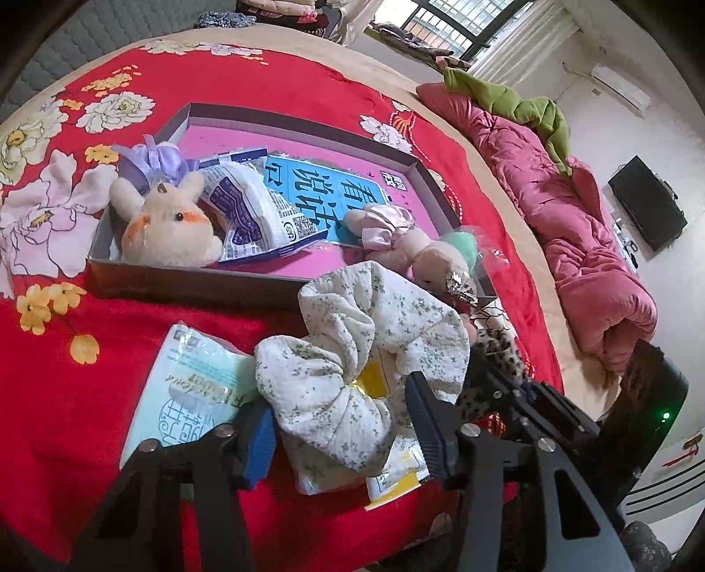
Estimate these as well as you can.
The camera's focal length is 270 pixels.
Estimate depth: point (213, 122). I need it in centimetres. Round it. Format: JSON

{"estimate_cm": 21}

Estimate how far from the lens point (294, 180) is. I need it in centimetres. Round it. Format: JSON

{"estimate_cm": 22}

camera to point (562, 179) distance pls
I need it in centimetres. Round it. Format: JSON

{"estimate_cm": 65}

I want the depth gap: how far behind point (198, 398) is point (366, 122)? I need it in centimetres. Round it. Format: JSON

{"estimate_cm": 28}

